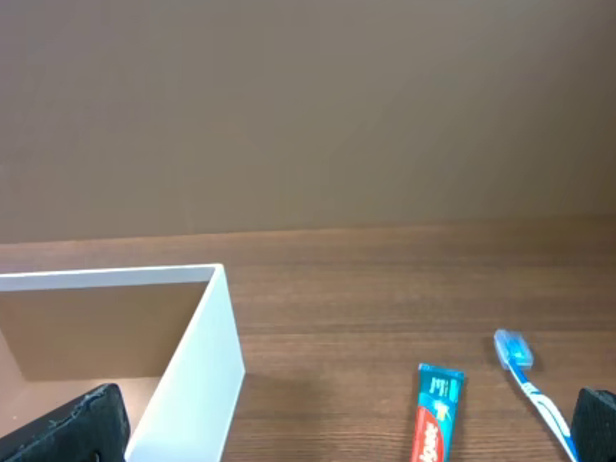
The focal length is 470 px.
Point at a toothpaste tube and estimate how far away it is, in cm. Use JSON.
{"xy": [441, 380], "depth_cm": 34.7}
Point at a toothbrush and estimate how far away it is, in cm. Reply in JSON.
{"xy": [514, 353], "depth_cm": 37.2}
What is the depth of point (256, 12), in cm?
51.0
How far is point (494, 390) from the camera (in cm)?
34.9
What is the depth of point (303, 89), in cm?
55.0
